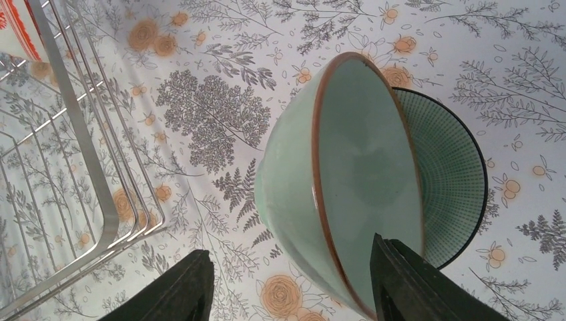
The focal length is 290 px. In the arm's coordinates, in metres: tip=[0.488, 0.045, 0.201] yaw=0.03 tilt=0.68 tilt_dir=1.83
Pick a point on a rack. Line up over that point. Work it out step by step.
Rack: at (77, 197)
Going straight down, the gripper lands at: (295, 261)
Offset right in the picture: about -0.314 m
Offset up in the picture: about 0.049 m
Picture right, in the arm's axes = (cos(yaw), sin(yaw)) = (cos(0.03), sin(0.03)) = (1.000, 0.030)
Picture up, in the arm's axes = (-sin(yaw), cos(yaw)) = (-0.030, 1.000)
Move = offset right * picture right + offset up * picture up = -0.314 * (1.000, 0.030) + 0.049 * (-0.030, 1.000) = (-0.315, 0.040) m
New position = tip + move = (0.488, 0.045) + (-0.315, 0.040) = (0.173, 0.085) m
Length of the move = sqrt((-0.315)^2 + 0.040^2) = 0.318 m
Already lined up (within 0.02 m)? 0.318 >= 0.02, so no
